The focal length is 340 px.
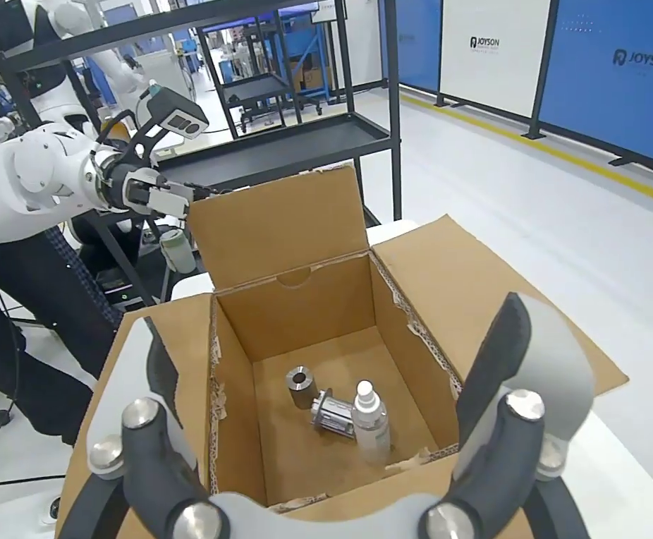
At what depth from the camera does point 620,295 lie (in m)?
1.299

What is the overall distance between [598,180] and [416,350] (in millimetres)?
2384

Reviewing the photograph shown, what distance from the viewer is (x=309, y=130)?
960 mm

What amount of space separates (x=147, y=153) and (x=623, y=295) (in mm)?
1694

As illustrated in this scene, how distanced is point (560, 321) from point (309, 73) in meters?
3.172

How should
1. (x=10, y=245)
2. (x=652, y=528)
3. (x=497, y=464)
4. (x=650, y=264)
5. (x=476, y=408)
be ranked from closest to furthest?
(x=497, y=464), (x=476, y=408), (x=652, y=528), (x=10, y=245), (x=650, y=264)

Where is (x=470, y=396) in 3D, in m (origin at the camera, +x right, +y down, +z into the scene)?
(0.038, 0.035, 0.088)

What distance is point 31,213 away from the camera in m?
0.418

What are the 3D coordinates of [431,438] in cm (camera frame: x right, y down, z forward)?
(12.5, 20.6, 39.5)

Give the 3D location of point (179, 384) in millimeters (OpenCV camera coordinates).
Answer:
(-150, 119, 344)

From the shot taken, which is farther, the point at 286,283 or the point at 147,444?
the point at 286,283

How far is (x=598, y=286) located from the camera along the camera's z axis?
53.27 inches

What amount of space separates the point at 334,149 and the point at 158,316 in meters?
0.550

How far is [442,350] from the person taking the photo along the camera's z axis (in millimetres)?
316

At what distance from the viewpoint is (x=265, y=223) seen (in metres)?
0.460

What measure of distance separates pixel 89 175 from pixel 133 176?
0.061 meters

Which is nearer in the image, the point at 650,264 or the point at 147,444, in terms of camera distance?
the point at 147,444

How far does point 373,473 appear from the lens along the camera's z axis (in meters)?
0.379

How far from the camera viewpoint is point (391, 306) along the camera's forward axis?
0.438 m

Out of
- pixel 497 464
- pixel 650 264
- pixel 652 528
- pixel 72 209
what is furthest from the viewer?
pixel 650 264

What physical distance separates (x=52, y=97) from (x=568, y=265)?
7.065 ft

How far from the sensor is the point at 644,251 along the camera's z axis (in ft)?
4.814
